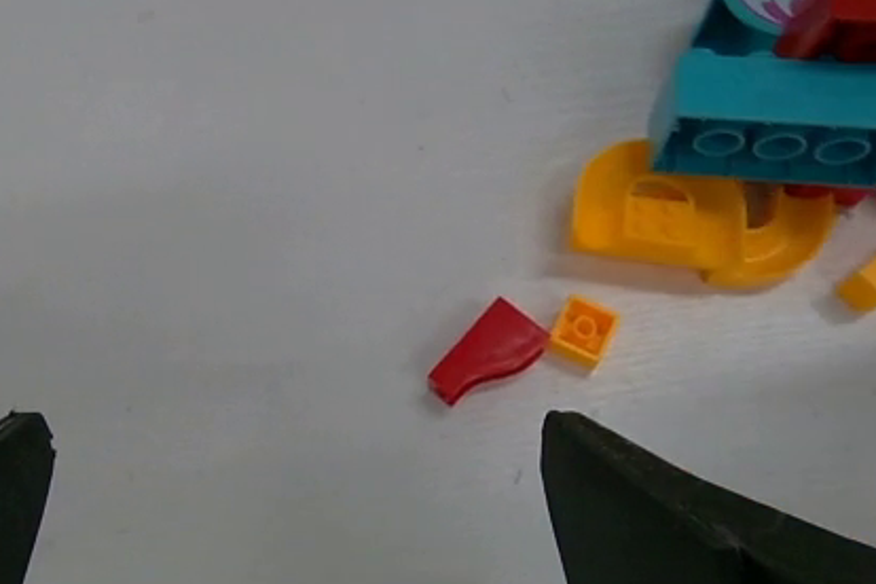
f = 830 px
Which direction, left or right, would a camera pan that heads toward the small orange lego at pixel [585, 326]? right
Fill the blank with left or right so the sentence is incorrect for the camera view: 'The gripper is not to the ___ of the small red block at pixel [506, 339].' left
